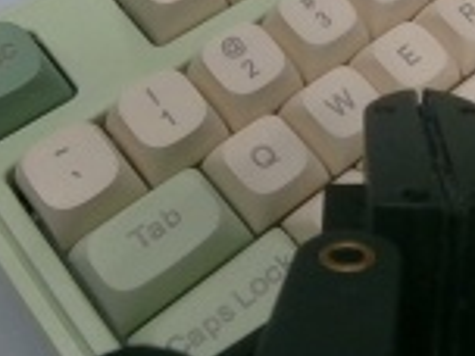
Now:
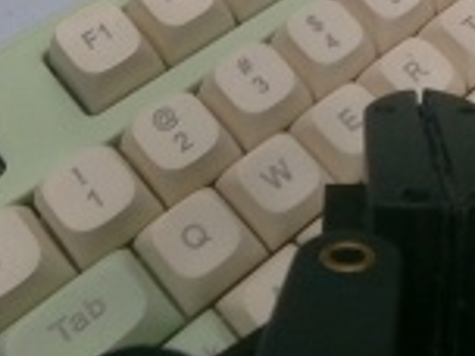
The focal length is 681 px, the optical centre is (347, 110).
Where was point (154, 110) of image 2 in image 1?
[223, 39]
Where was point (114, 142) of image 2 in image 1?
[183, 68]
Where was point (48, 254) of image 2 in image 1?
[124, 169]
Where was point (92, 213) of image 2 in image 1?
[166, 131]
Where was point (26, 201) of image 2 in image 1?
[99, 120]
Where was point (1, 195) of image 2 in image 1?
[79, 112]
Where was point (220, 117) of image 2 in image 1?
[285, 48]
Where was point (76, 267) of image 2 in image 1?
[148, 184]
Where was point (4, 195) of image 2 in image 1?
[82, 112]
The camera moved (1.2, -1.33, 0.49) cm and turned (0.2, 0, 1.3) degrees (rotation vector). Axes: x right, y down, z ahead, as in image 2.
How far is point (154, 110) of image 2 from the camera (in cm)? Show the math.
Same point in image 1: (223, 39)
Lens distortion: small
Corrected for the turn = (223, 39) rotated by (-0.2, 0, -1.3) degrees = (221, 44)
Parallax in x = 221 − 154 = 67 px
Pixels from centre = 221 − 347 = -126 px
Depth = (focal length × move right − pixels from centre × move ahead) / parallax = (681 × 1.2 − (-126) × 0.49) / 67 = (817.2 − (-61.74)) / 67 = 878.94 / 67 = 13.1 cm
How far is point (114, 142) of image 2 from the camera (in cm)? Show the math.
Same point in image 1: (183, 68)
Lens distortion: small
Corrected for the turn = (183, 68) rotated by (-0.2, 0, -1.3) degrees = (182, 74)
Parallax in x = 182 − 114 = 68 px
Pixels from centre = 182 − 347 = -165 px
Depth = (focal length × move right − pixels from centre × move ahead) / parallax = (681 × 1.2 − (-165) × 0.49) / 68 = (817.2 − (-80.85)) / 68 = 898.05 / 68 = 13.2 cm
